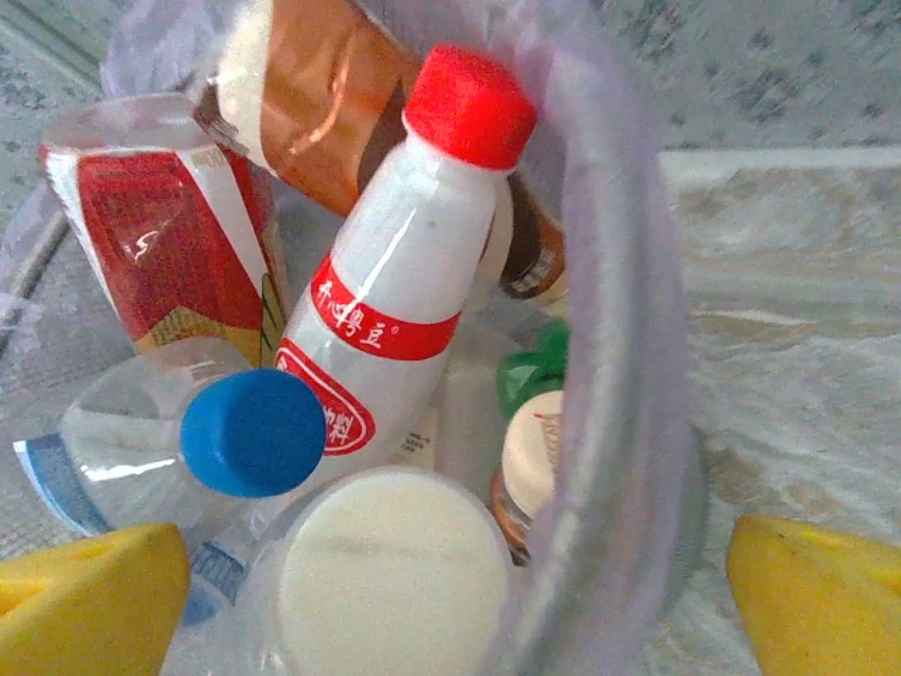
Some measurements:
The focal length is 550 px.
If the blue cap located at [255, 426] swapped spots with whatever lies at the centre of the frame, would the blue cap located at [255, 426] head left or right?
right

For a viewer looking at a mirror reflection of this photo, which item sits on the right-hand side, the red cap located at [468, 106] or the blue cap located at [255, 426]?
the blue cap

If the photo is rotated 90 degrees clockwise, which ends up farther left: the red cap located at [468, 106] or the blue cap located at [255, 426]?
the blue cap

